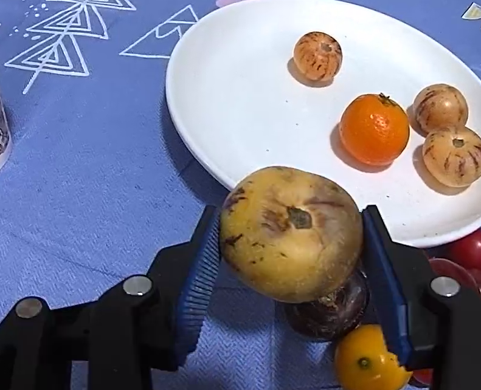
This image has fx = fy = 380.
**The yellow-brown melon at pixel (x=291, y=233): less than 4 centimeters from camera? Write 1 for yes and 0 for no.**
0

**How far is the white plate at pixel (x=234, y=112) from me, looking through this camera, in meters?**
roughly 0.248 meters

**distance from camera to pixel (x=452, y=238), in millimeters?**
roughly 170 millimeters

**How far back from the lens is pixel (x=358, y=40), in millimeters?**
roughly 314 millimeters

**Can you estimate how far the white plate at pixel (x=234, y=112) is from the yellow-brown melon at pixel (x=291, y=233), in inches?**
roughly 6.3 inches

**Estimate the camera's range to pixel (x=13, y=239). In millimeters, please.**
roughly 185 millimeters

